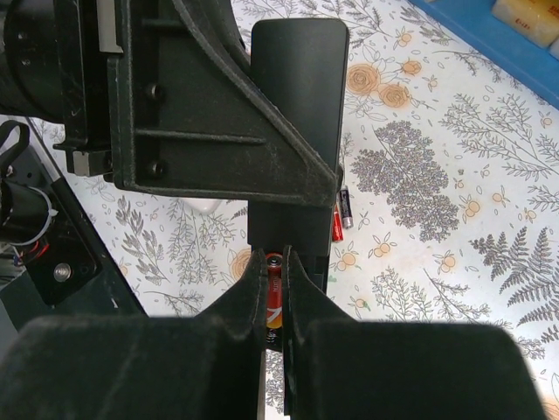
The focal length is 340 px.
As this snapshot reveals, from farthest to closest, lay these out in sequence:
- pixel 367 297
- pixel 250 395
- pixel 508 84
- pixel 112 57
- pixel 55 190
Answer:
pixel 55 190
pixel 508 84
pixel 367 297
pixel 112 57
pixel 250 395

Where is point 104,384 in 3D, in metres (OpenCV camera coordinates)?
(-0.016, 0.015, 0.031)

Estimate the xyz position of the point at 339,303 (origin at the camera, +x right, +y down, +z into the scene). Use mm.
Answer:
(57, 86, 329)

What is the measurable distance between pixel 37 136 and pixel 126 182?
0.384m

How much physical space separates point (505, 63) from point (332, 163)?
1.090 feet

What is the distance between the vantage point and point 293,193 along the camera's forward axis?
0.135 m

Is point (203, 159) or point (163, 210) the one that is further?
point (163, 210)

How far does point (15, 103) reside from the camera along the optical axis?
150 millimetres

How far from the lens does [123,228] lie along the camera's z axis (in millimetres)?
375

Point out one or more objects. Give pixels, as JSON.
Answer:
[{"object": "red battery", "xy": [273, 297]}]

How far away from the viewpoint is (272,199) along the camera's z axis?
136 mm

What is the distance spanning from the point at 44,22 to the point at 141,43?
0.045 m

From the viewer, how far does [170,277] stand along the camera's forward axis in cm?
35.5

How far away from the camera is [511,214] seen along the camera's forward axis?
32.6cm

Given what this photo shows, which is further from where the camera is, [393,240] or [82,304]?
[82,304]

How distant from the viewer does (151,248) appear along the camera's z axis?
0.365 metres

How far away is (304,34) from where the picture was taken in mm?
126

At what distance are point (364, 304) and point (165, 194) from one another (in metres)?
0.247
